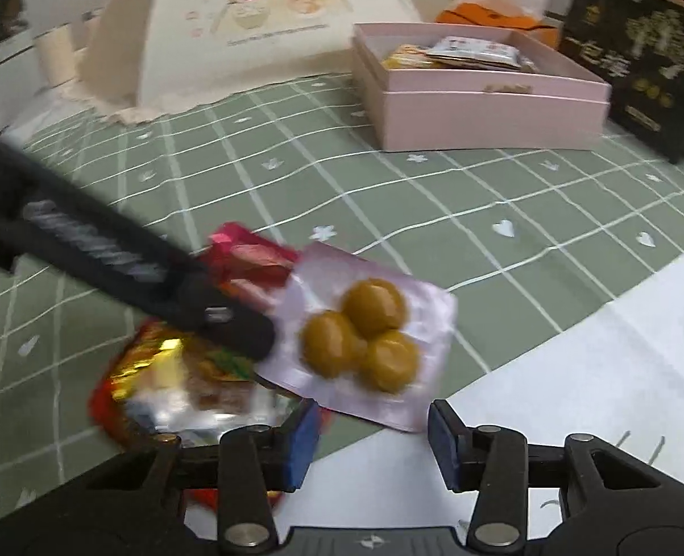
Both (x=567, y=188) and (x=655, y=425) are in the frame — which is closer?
(x=655, y=425)

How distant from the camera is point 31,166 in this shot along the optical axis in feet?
0.223

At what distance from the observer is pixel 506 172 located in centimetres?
30.0

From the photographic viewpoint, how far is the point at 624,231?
0.815 ft

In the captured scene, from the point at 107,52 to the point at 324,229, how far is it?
634 millimetres

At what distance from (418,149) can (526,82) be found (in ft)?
0.348

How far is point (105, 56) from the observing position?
1.912 feet

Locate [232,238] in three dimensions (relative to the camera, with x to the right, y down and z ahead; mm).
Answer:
(-53, -20, 201)

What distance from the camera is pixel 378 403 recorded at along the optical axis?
16.9 cm

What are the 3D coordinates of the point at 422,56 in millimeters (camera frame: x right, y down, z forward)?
(78, -226, 384)

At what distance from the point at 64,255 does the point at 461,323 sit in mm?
172

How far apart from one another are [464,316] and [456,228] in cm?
7.0

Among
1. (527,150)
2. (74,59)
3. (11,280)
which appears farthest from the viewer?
(74,59)

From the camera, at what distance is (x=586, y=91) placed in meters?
0.292

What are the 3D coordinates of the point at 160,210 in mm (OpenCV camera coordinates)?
(-133, -50, 288)

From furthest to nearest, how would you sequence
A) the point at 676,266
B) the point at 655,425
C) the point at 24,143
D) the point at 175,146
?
1. the point at 24,143
2. the point at 175,146
3. the point at 676,266
4. the point at 655,425

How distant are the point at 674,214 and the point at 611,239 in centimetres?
9.4

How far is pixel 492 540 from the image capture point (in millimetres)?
51

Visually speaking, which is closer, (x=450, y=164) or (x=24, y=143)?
(x=450, y=164)

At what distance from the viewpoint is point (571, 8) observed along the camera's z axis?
41.6 cm

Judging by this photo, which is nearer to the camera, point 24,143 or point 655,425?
point 655,425

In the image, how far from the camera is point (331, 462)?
0.507 ft

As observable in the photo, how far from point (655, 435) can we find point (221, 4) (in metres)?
0.582
